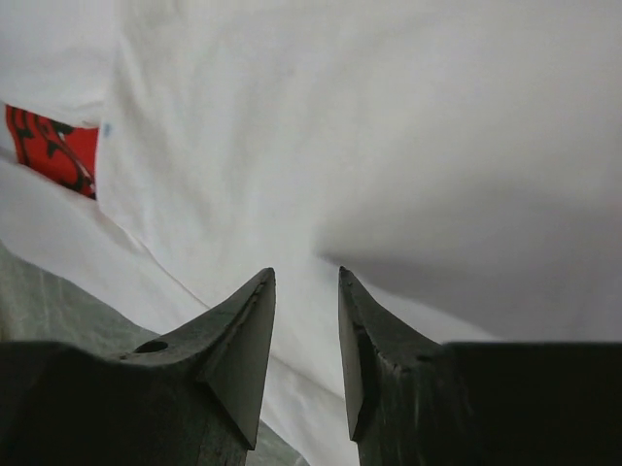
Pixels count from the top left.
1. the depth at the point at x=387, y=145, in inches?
5.4 inches
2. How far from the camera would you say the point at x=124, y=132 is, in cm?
21.1 centimetres
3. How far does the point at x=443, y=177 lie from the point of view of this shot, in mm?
132 millimetres
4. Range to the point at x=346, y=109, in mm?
141 millimetres
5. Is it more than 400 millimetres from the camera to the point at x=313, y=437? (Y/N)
N
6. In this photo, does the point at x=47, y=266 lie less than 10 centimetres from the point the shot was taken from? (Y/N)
N
